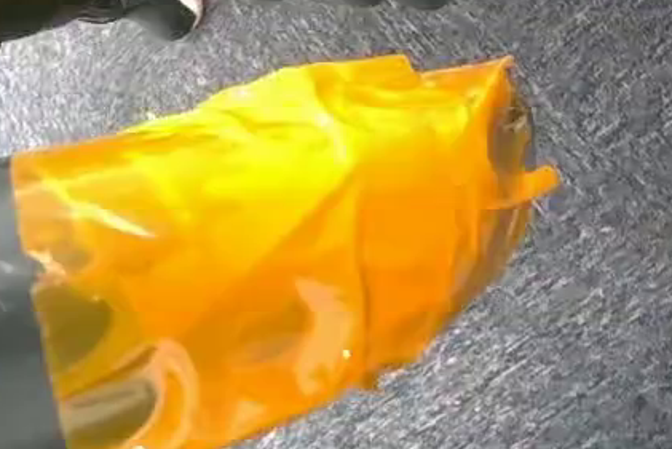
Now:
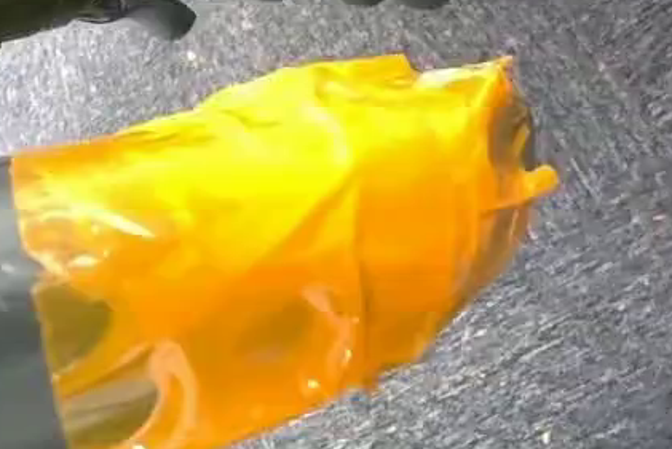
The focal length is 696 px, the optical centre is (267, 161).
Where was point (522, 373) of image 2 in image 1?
[495, 396]
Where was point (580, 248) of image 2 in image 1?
[535, 267]
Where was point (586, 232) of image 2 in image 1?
[539, 250]
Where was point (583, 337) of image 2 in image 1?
[548, 355]
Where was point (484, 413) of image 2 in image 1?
[462, 440]
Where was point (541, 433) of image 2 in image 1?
out of view
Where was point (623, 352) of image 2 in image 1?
[587, 365]
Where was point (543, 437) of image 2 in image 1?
out of view
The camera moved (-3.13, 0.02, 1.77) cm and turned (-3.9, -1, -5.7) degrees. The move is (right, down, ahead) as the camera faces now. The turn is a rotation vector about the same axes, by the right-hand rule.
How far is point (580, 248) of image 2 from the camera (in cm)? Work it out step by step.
In image 1: (535, 267)
Lens distortion: small
Corrected for the turn = (535, 267) rotated by (3.9, 1, 5.7) degrees = (537, 246)
Parallax in x = 537 - 580 = -43 px
Pixels from centre = 537 - 267 = 270 px
Depth = (focal length · move right - pixels from centre · move ahead) / parallax = (696 · (-3.13) - 270 · 1.77) / (-43) = (-2178.48 - 477.9) / (-43) = -2656.38 / (-43) = 61.8 cm
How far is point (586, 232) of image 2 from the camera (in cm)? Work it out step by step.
In image 1: (539, 250)
Lens distortion: small
Corrected for the turn = (539, 250) rotated by (3.9, 1, 5.7) degrees = (543, 230)
Parallax in x = 543 - 586 = -43 px
Pixels from centre = 543 - 267 = 276 px
Depth = (focal length · move right - pixels from centre · move ahead) / parallax = (696 · (-3.13) - 276 · 1.77) / (-43) = (-2178.48 - 488.52) / (-43) = -2667 / (-43) = 62.0 cm
